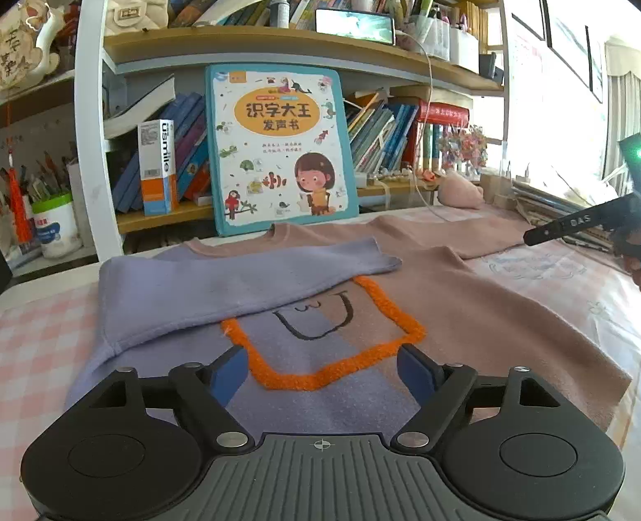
How far into the scene is pixel [311, 218], counting from the camera?
0.493 meters
Please compute the straight-line distance between pixel [86, 98] and pixel [127, 339].
0.334 meters
Any idea how far pixel [516, 274] is from pixel [497, 506]?
0.361 meters
Is pixel [382, 162] in excess of 1 meter from the lens?
no
